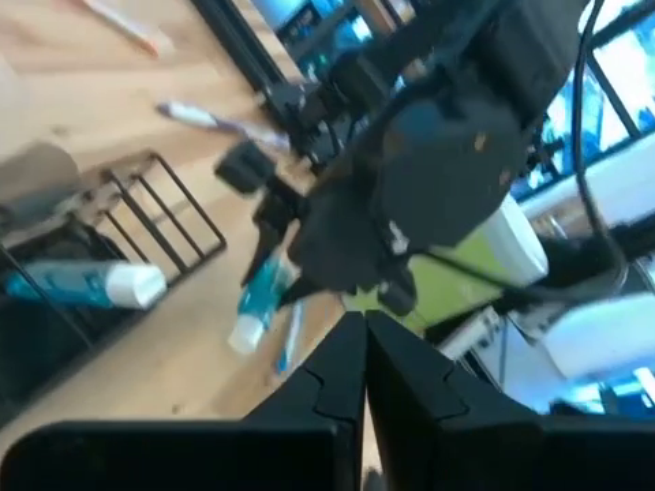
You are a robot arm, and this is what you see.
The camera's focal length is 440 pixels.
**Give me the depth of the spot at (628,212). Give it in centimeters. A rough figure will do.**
393 cm

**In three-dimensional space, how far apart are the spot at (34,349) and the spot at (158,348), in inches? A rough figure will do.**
3 in

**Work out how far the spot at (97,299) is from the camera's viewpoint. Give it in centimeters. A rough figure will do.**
23 cm

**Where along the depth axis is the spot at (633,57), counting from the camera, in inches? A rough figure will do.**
144 in

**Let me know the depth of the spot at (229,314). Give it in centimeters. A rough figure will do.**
39 cm

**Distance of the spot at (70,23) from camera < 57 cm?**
yes

